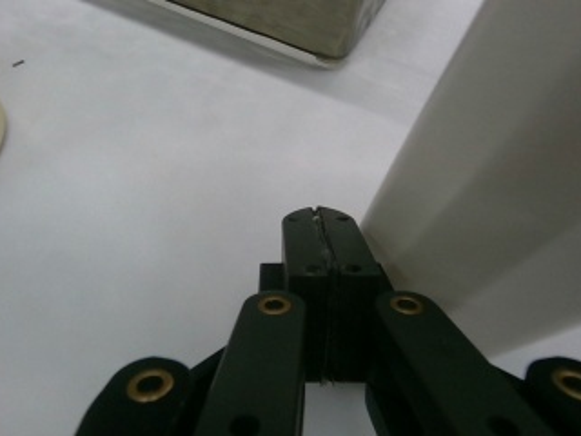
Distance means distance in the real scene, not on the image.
Question: How far from the spot at (42,342) is the spot at (157,253)? Roughly is fine.
Answer: 45 millimetres

Question: How far from the spot at (149,158) is the spot at (207,80)? Roughly is fine.
Answer: 51 millimetres

Question: How far from the spot at (17,73) is the spot at (293,317)? Roughly is fine.
Answer: 187 millimetres

